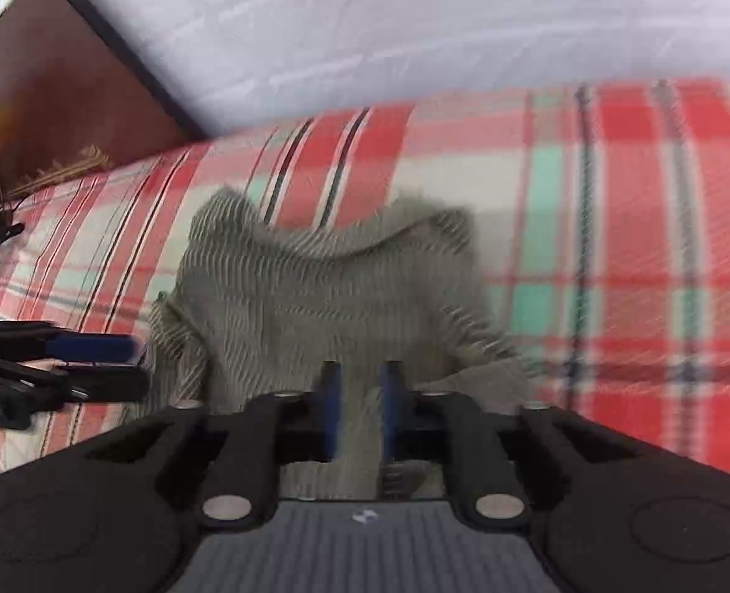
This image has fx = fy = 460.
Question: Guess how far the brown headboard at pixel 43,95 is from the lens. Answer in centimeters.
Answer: 40.3 cm

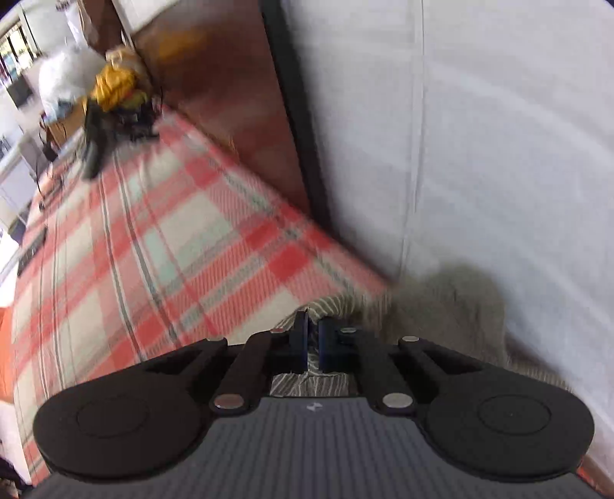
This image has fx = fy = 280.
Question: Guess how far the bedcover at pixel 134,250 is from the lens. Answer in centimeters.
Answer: 31.8 cm

